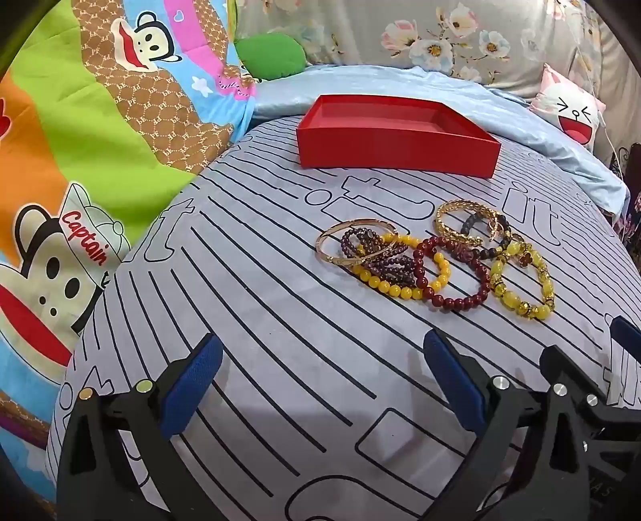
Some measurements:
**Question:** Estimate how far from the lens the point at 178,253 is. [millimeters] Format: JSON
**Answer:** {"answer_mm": 189}

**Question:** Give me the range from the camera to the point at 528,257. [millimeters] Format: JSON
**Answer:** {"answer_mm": 150}

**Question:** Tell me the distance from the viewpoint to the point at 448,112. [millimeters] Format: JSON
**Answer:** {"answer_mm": 334}

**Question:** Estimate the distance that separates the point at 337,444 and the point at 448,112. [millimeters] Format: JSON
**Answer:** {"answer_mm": 476}

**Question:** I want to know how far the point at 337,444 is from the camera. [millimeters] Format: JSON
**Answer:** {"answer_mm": 93}

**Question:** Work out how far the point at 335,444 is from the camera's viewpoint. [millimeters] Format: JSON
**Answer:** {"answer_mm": 93}

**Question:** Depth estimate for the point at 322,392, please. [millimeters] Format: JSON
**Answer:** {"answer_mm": 113}

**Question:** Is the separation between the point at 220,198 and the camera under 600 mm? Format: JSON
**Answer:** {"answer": true}

